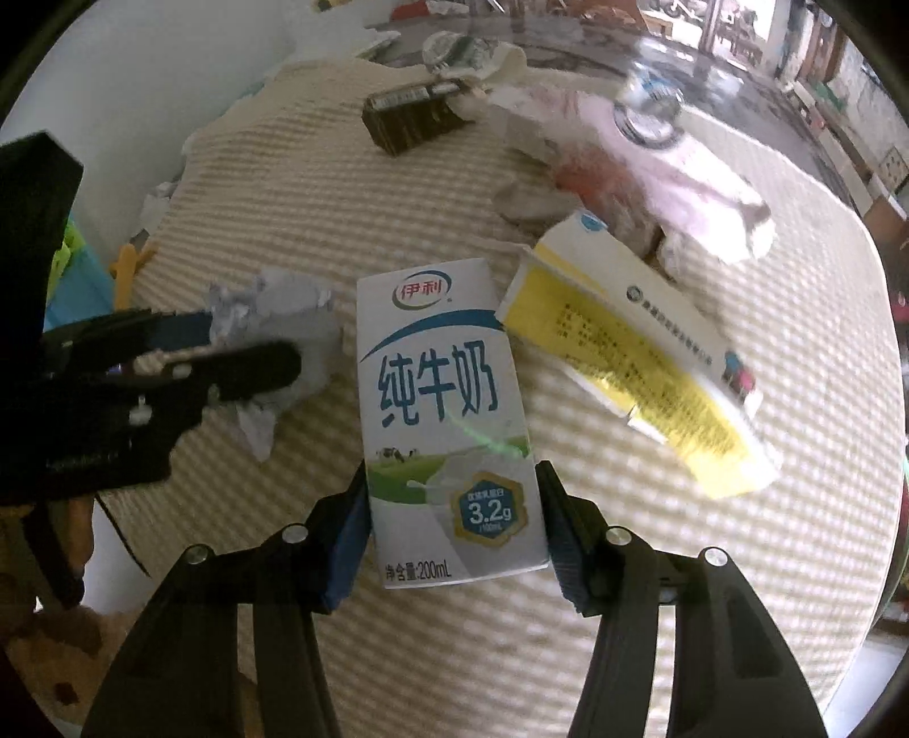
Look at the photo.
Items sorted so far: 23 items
### narrower than 20 mm, the white milk carton near [449, 420]? Yes or no?
no

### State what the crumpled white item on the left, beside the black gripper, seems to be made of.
It seems to be made of thin paper or tissue.

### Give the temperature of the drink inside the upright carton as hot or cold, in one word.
Unknown

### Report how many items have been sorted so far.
23 items

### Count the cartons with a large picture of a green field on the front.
There is one such carton.

